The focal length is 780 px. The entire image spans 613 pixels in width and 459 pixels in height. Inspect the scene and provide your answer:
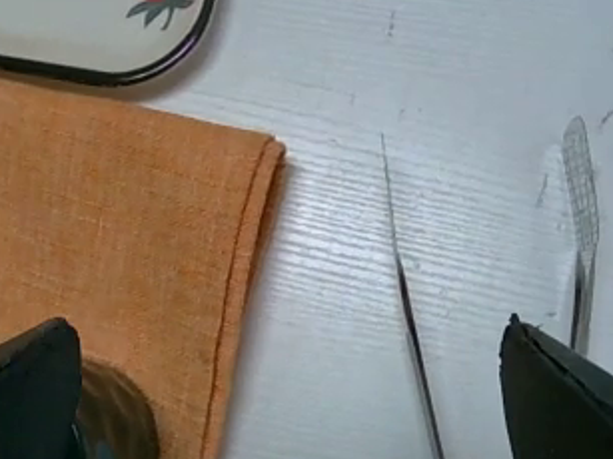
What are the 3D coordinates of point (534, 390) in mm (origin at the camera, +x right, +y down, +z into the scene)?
(38, 27, 128)

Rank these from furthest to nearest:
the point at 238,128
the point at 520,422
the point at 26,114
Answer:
the point at 26,114
the point at 238,128
the point at 520,422

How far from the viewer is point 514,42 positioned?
0.361m

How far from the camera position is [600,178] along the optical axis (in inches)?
13.63

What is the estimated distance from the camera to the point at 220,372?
32.5 centimetres

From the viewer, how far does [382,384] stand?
33.9cm

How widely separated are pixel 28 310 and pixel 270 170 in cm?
12.7

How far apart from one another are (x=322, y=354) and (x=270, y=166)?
0.085m

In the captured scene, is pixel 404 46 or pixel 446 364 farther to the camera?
pixel 404 46

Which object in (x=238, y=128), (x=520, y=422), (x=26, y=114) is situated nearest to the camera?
(x=520, y=422)

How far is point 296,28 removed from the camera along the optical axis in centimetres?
37.1

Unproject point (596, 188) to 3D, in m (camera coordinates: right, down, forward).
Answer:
(0.129, -0.018, 0.346)

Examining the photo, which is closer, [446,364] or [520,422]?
[520,422]

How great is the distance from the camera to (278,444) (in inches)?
13.35

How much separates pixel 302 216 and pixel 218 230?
0.139ft

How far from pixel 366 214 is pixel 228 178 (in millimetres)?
65

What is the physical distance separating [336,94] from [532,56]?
0.091 metres

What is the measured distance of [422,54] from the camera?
36.4cm

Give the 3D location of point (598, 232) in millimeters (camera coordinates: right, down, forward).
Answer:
(129, 1, 342)

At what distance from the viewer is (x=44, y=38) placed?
0.381 meters

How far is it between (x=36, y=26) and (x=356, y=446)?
24.9 cm

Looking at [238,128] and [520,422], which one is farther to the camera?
[238,128]

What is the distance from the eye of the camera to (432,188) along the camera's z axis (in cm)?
35.3
